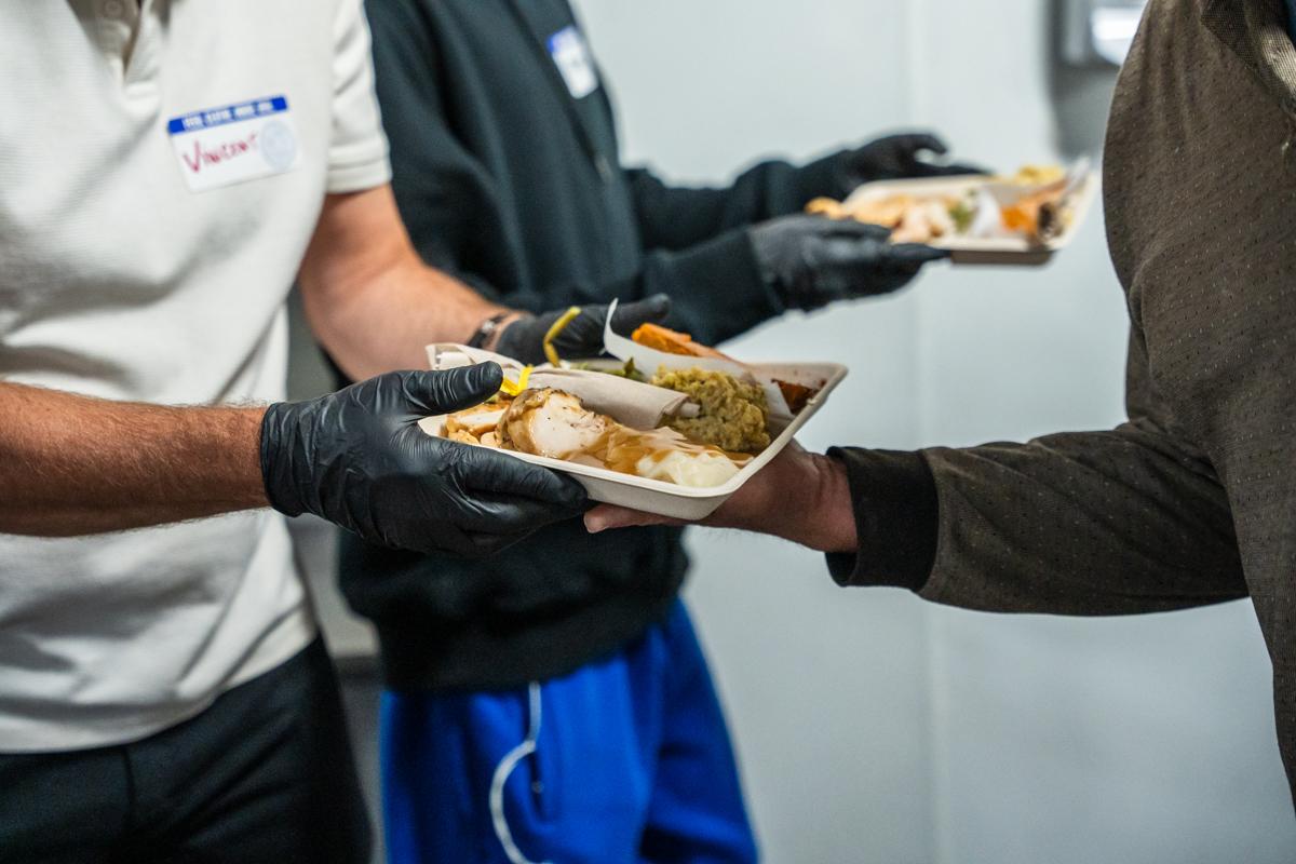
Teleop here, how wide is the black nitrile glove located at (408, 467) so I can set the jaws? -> About 98 mm.
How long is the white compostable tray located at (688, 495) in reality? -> 229 mm, roughly.
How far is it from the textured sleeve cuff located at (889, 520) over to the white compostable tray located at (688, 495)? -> Best guess: 235 mm.
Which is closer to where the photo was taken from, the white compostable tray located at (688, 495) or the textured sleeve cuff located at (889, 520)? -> Going with the white compostable tray.
